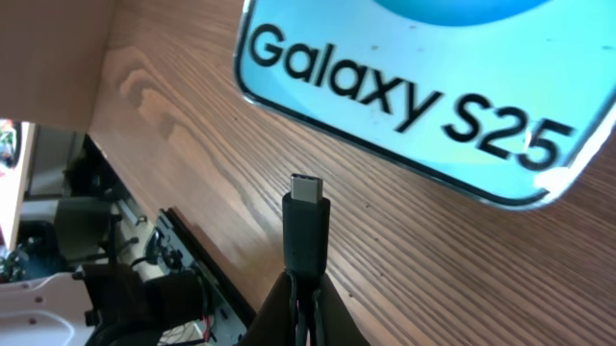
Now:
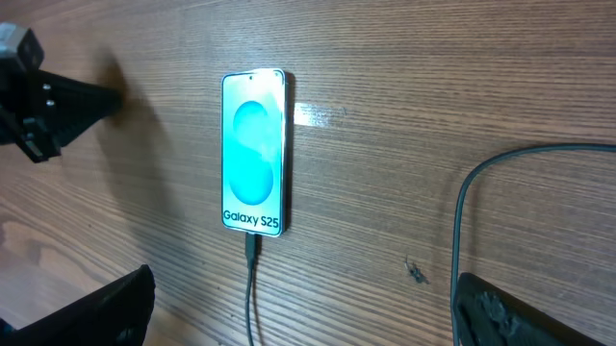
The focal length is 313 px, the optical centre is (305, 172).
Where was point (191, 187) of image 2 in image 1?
hidden
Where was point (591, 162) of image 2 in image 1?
out of view
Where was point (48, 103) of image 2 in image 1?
out of view
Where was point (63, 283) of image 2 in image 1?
[186, 165]
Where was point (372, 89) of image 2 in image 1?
out of view
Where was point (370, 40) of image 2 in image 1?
out of view
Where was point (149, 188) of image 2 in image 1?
hidden
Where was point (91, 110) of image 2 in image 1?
out of view
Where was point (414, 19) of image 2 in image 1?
out of view
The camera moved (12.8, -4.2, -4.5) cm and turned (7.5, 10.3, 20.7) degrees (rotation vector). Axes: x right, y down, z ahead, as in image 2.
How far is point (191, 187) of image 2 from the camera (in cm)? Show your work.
Same point in image 1: hidden, so can't triangulate
Estimated depth ≈ 33.1 cm
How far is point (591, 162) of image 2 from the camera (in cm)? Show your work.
Same point in image 1: out of view, so can't triangulate
Estimated depth ≈ 18.4 cm
